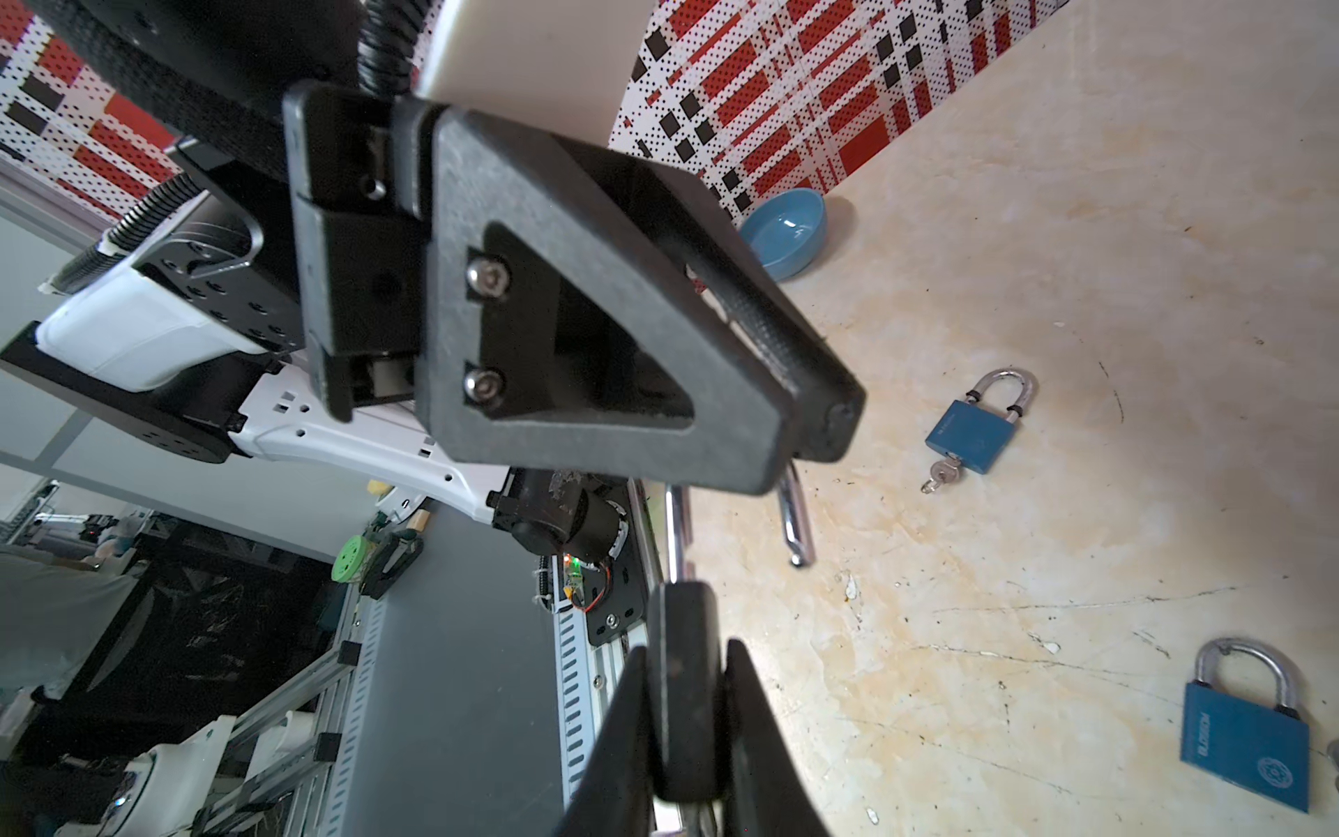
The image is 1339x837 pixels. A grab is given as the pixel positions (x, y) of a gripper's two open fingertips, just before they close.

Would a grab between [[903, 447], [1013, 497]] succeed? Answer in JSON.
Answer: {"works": false, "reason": "slips"}

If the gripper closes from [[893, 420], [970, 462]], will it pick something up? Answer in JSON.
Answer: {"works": false, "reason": "finger_hits_object"}

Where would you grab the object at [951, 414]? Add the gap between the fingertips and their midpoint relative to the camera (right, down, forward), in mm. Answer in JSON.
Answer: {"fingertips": [[937, 411], [1027, 450]], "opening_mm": 66, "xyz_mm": [226, 14, 353]}

